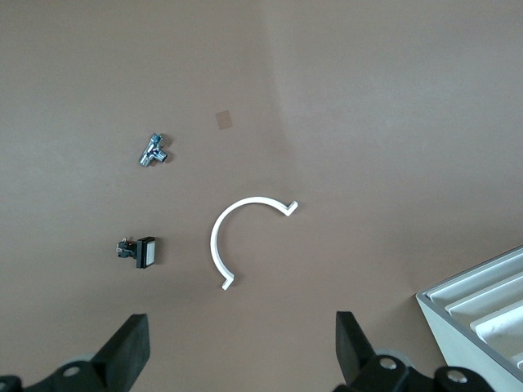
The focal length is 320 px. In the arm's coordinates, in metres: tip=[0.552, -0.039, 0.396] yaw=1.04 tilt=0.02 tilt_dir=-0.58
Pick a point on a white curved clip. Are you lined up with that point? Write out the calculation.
White curved clip: pixel (286, 210)
Where the gripper would land: (258, 210)
Error right in the picture ≈ 0.047 m
Error up in the picture ≈ 0.002 m
Picture right, in the arm's axes = (cos(yaw), sin(yaw)) = (cos(1.04), sin(1.04)) = (0.506, 0.862)
Picture up, in the arm's axes = (-sin(yaw), cos(yaw)) = (-0.862, 0.506)
Move = error right * picture right + error up * picture up = 0.047 * (0.506, 0.862) + 0.002 * (-0.862, 0.506) = (0.022, 0.042) m
New position = tip + move = (0.552, -0.039) + (0.022, 0.042) = (0.574, 0.003) m
Length of the move = sqrt(0.022^2 + 0.042^2) = 0.047 m
Lined up (within 0.02 m)? 0.047 >= 0.02, so no
